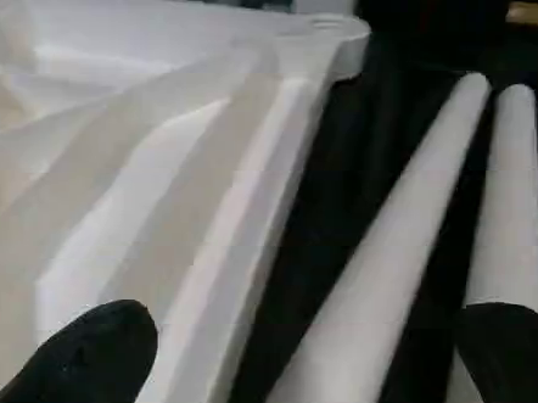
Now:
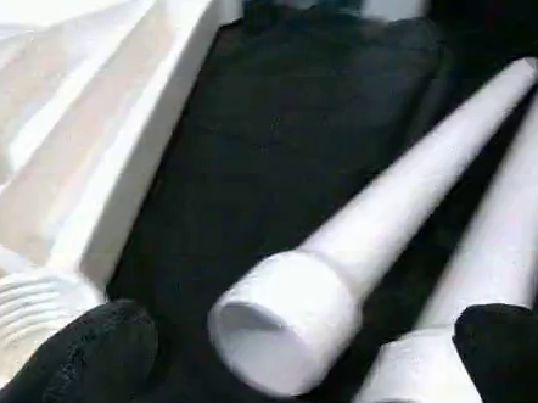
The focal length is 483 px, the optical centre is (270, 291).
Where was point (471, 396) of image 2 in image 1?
out of view
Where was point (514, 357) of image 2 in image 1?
on the gripper
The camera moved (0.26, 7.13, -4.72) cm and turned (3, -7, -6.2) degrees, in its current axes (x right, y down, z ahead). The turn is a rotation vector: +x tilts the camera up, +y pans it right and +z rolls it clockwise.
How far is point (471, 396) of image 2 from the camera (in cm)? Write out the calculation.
In image 1: out of view, so can't triangulate
Estimated depth ≈ 14.9 cm
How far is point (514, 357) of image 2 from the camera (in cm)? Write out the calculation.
In image 1: it moves with the camera, so can't triangulate
Estimated depth ≈ 8.3 cm
